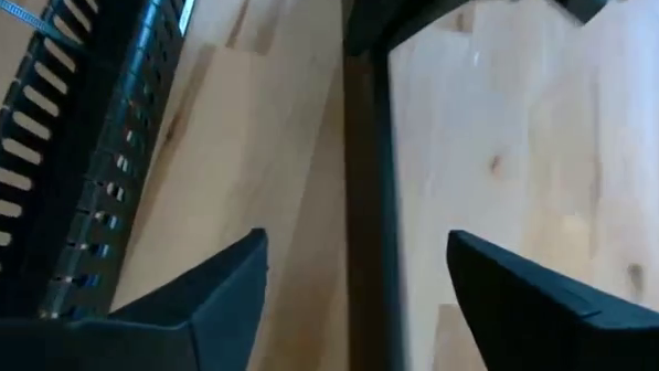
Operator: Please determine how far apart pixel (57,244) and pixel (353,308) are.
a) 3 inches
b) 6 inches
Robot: b) 6 inches
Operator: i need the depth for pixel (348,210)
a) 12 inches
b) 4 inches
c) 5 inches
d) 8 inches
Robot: d) 8 inches
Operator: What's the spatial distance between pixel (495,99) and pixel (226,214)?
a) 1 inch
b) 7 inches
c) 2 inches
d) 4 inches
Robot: b) 7 inches
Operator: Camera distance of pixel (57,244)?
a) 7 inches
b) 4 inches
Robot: a) 7 inches
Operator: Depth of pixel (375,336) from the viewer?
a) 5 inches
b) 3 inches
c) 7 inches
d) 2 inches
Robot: c) 7 inches
